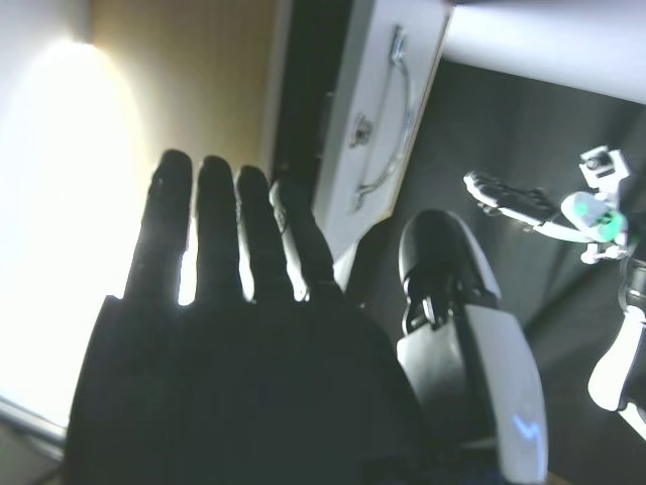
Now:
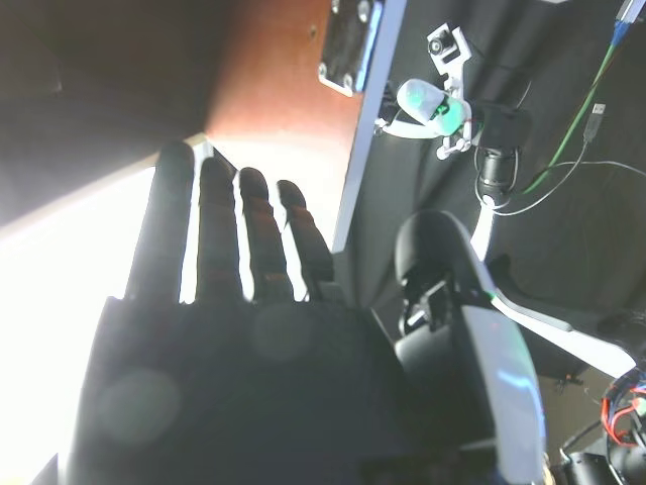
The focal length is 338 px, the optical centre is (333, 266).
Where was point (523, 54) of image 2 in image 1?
out of view
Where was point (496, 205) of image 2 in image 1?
[644, 318]
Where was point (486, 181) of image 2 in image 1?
[633, 292]
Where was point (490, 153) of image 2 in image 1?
[640, 265]
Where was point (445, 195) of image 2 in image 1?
[579, 299]
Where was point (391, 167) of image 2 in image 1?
[522, 261]
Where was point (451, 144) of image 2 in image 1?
[600, 251]
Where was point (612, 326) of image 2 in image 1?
out of view
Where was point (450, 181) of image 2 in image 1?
[587, 286]
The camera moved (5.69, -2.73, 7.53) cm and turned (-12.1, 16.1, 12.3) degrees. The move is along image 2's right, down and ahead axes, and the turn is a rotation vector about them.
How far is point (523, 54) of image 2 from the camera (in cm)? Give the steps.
Match in image 1: out of view, so can't triangulate
Depth by eye ≈ 72.2 cm
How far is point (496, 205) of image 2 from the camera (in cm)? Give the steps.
Match in image 1: (644, 318)
Lens distortion: too large to triangulate
Depth by eye ≈ 52.6 cm
